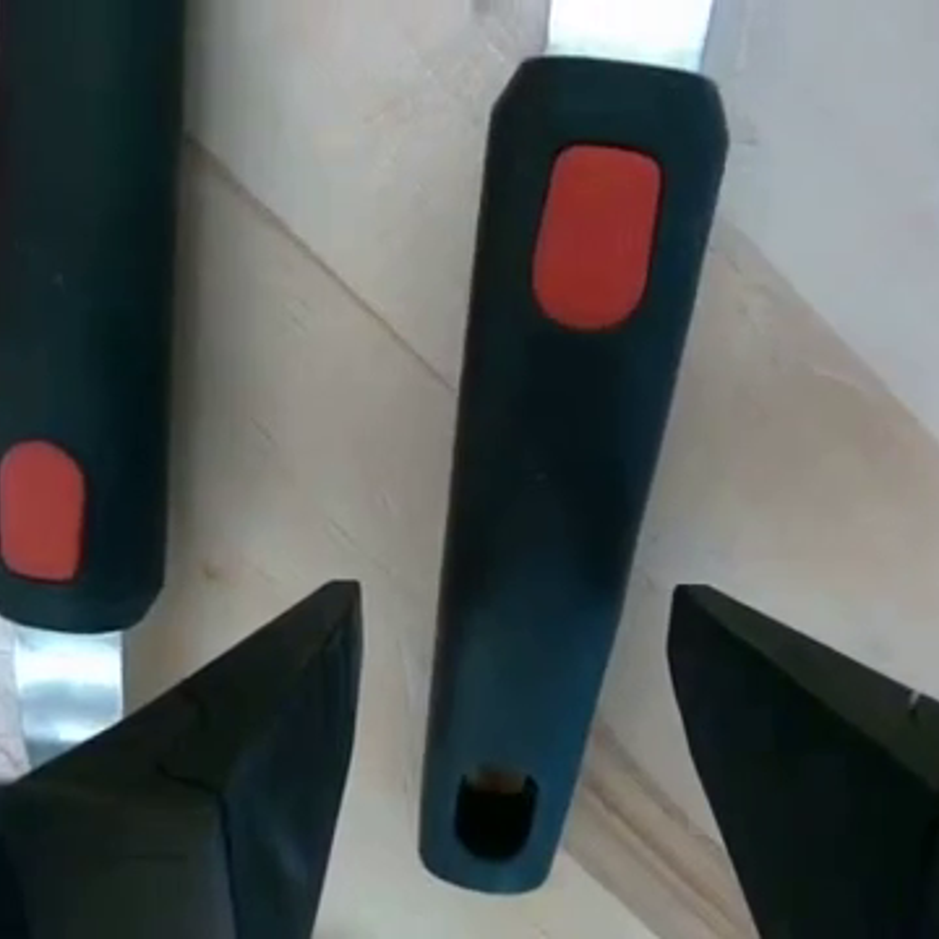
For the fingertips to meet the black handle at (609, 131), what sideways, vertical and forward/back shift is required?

right: 0.3 in, up: 2.3 in, forward: 0.1 in

